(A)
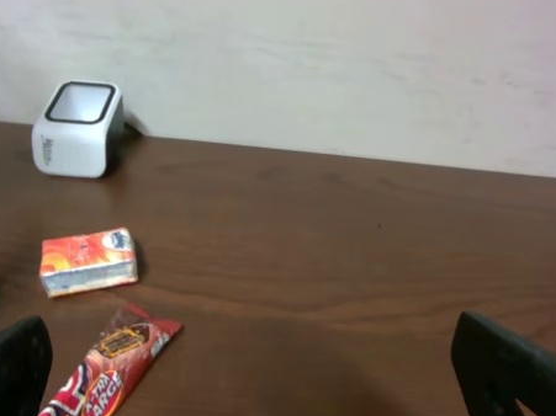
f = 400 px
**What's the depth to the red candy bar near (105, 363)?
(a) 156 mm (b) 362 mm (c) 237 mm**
(c)

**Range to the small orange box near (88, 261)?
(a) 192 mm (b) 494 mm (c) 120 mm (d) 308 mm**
(d)

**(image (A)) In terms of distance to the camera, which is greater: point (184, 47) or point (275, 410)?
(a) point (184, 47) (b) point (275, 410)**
(a)

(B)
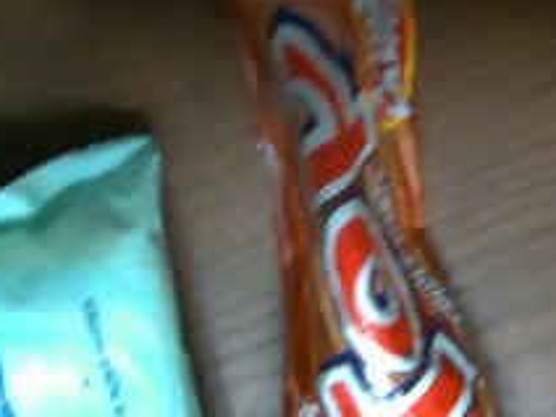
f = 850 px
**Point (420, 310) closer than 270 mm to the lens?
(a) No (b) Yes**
(b)

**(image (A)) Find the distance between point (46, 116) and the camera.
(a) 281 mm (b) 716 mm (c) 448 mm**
(c)

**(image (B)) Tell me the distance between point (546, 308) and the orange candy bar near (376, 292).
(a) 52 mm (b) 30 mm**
(a)

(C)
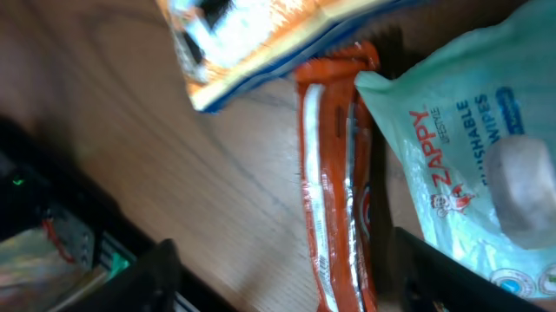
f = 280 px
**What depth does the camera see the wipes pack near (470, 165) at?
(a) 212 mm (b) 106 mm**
(b)

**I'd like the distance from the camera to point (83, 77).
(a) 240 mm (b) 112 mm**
(a)

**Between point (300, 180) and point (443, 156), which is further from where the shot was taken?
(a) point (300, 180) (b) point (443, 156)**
(a)

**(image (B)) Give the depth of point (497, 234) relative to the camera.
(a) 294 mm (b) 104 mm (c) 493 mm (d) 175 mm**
(d)

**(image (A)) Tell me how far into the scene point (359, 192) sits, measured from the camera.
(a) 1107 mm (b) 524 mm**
(b)

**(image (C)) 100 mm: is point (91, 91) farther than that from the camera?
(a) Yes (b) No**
(a)

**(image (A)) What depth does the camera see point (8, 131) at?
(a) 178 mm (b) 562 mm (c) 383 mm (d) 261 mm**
(b)

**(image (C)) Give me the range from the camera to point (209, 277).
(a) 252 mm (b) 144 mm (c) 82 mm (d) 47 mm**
(a)

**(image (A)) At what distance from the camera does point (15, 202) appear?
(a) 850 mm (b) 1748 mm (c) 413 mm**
(c)

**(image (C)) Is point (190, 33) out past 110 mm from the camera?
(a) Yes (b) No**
(a)

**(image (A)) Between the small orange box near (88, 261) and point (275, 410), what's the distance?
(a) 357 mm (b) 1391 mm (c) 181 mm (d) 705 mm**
(c)

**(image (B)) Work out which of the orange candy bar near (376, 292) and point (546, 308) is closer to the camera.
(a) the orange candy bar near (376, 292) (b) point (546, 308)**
(a)

